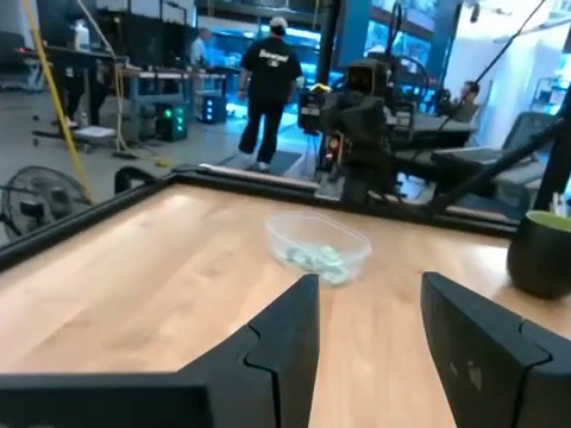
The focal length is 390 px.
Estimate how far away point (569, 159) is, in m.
0.70
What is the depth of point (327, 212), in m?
0.74
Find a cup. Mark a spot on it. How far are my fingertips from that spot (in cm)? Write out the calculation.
Where the fingertips would meet: at (368, 285), depth ≈ 11.0 cm
Cup: at (550, 255), depth ≈ 50.6 cm
Ahead = object depth - fingertip depth = 50.6 - 11.0 = 39.6 cm
Right of the fingertips ≈ 27.7 cm
Down from the fingertips ≈ 3.0 cm
Distance = √(ahead² + right² + down²) = √(39.6² + 27.7² + 3.0²) = 48.4 cm
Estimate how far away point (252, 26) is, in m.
5.36
